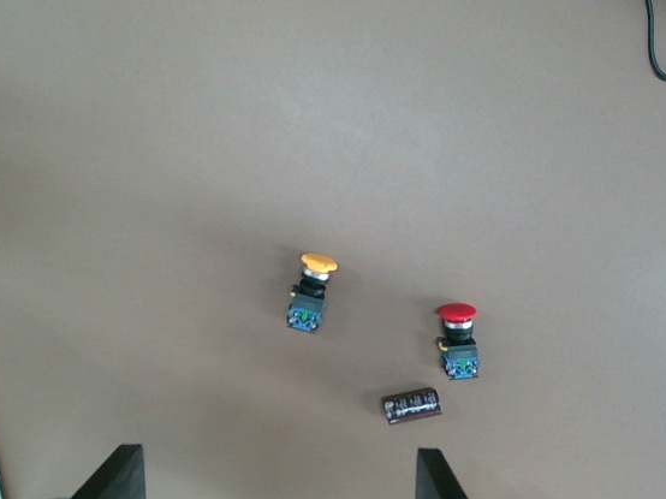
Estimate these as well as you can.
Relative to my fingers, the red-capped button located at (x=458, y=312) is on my right.
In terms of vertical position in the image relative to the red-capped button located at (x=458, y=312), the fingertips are further down.
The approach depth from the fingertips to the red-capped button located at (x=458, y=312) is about 33.2 centimeters.
